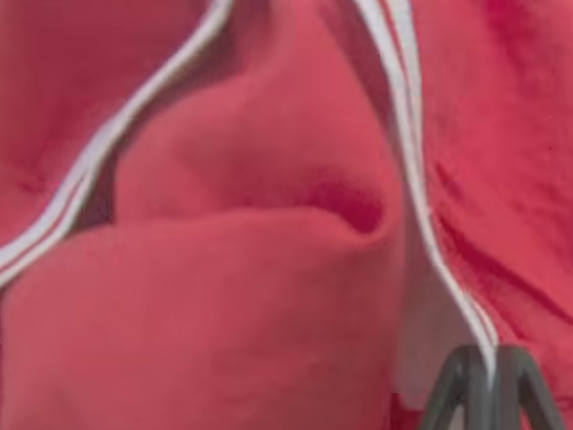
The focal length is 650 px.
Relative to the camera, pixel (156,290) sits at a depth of 3.9 inches.
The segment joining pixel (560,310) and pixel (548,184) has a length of 1.0 inches.
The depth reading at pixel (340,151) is 3.9 inches.
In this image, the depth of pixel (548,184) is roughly 4.7 inches.
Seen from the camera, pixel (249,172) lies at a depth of 4.0 inches.
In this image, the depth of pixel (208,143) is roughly 4.2 inches.
